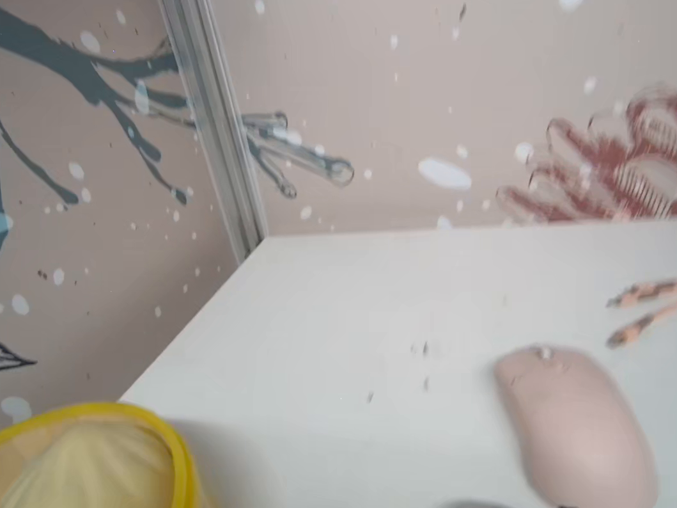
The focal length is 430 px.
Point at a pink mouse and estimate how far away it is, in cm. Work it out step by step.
Location: (589, 459)
Edges: (524, 452), (634, 416)
Size in the image = √((634 - 524)² + (452 - 416)²) = 116 px
Physical size ≈ 5.7 cm
Depth = focal length · physical size / size in the image = 430 · 5.7 / 116 = 21.1 cm
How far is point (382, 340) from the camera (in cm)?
34.9
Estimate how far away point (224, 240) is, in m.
0.588
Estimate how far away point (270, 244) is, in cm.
55.3
